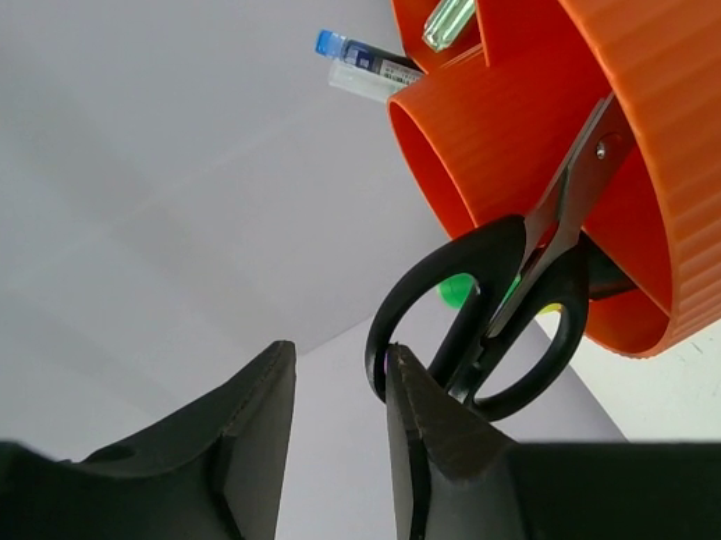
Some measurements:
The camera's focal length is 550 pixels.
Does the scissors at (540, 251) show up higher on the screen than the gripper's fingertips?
Yes.
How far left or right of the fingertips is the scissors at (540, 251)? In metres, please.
It's 0.054 metres to the right.
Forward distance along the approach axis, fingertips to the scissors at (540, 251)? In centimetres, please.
Approximately 1.9 centimetres.
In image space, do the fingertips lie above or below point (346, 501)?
The fingertips appear above point (346, 501) in the photo.
